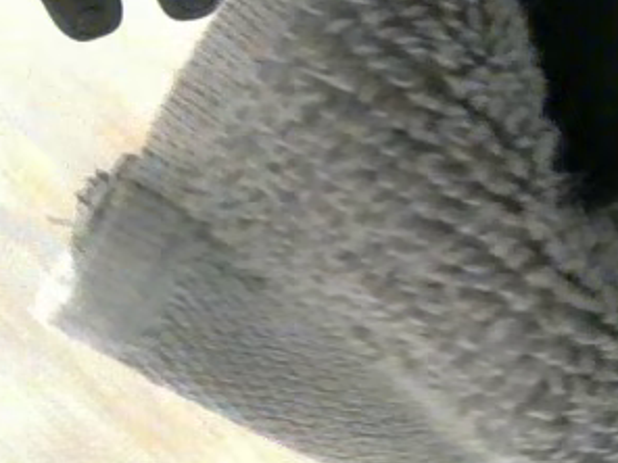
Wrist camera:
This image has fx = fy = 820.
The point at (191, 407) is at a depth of 51 centimetres.
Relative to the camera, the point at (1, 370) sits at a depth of 51 centimetres.
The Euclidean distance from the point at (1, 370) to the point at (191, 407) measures 11 centimetres.
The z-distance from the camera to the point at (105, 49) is 53 centimetres.
